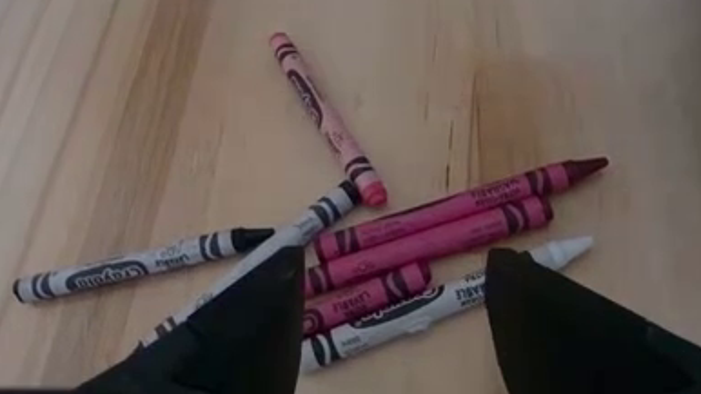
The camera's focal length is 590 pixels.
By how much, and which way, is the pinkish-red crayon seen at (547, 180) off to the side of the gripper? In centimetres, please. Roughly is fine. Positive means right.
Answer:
5
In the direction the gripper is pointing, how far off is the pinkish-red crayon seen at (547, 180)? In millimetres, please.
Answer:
68
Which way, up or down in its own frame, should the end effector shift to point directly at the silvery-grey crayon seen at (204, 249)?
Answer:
down
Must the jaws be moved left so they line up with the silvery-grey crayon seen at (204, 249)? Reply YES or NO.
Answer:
YES
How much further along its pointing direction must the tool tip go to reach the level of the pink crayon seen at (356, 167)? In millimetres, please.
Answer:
85
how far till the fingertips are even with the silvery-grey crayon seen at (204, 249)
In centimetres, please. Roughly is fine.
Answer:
7
